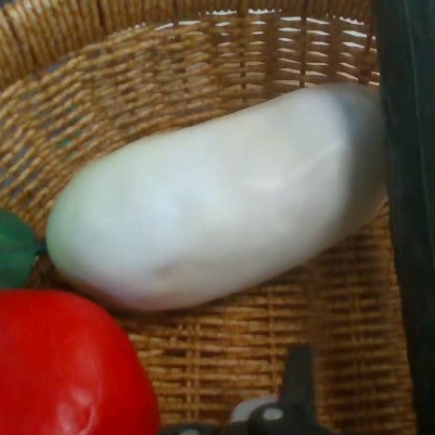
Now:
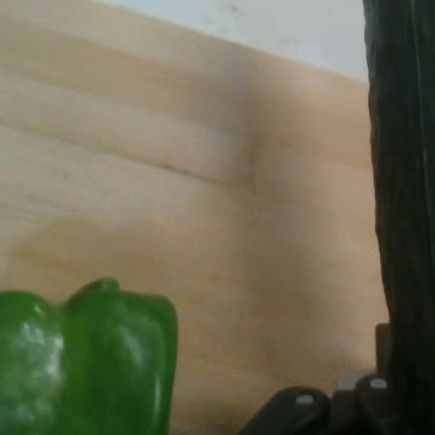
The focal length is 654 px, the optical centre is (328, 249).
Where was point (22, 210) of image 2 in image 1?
out of view
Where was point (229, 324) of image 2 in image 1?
out of view
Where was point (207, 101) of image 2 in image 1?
out of view
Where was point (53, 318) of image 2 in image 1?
out of view
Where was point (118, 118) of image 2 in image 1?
out of view
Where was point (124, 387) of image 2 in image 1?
out of view
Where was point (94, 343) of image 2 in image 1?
out of view
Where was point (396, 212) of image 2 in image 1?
moved
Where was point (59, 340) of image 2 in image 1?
out of view
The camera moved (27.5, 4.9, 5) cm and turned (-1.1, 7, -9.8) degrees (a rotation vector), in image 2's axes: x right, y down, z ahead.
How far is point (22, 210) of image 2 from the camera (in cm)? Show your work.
Same point in image 1: out of view, so can't triangulate
Depth ≈ 24.3 cm
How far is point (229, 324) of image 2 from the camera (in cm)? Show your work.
Same point in image 1: out of view, so can't triangulate
Depth ≈ 24.5 cm
